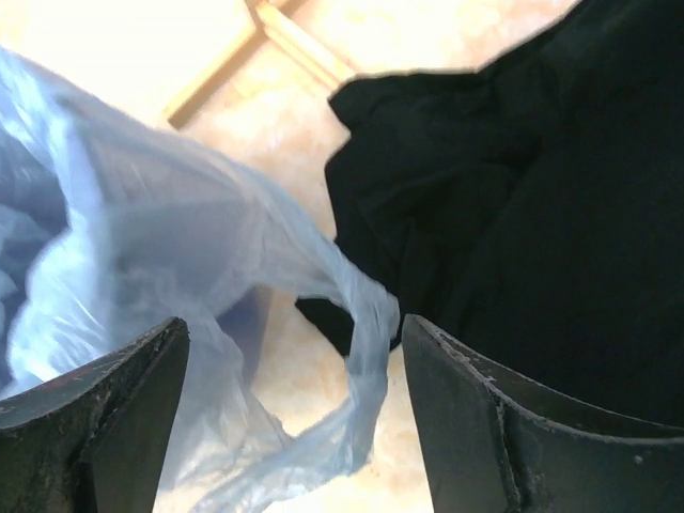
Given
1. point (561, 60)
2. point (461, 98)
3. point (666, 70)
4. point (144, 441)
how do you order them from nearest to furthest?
point (144, 441) < point (666, 70) < point (561, 60) < point (461, 98)

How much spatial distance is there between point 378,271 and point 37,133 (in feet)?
0.884

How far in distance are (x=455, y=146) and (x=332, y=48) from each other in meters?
0.171

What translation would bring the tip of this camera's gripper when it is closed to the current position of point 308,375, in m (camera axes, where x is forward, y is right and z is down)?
(0.252, -0.015, 0.082)

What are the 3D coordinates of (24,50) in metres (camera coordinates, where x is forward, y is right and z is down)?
(0.497, -0.363, -0.235)

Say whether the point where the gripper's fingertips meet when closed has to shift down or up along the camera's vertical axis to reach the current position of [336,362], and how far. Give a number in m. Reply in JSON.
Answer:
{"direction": "down", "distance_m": 0.070}

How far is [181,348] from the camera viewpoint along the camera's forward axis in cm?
13.3

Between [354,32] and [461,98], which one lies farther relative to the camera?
[354,32]

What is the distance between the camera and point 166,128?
45.6 centimetres

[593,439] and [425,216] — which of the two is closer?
[593,439]

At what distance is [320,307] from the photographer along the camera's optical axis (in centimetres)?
39.9

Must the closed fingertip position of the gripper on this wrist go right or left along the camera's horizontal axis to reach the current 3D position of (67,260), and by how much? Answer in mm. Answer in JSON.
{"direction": "left", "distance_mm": 73}

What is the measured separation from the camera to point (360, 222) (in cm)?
39.6

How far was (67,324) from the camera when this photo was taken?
0.142 metres

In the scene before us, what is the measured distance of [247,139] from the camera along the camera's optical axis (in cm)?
44.5

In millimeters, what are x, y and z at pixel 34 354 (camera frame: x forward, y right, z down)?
(143, -101, 32)

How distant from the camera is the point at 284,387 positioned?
40.1cm

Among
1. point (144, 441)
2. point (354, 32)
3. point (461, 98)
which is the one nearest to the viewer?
point (144, 441)

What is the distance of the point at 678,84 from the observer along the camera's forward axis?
22.7 centimetres

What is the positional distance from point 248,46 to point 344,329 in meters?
0.289

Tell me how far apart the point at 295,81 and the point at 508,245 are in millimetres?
259

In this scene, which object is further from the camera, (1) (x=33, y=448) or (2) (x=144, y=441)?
(2) (x=144, y=441)

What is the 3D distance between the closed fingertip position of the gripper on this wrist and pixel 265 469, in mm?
90

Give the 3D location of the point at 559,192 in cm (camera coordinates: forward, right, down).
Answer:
(33.6, 15.2, -4.5)

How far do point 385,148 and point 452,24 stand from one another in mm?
156

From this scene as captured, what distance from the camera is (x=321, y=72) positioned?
1.405 feet

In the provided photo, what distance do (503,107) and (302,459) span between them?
1.091ft
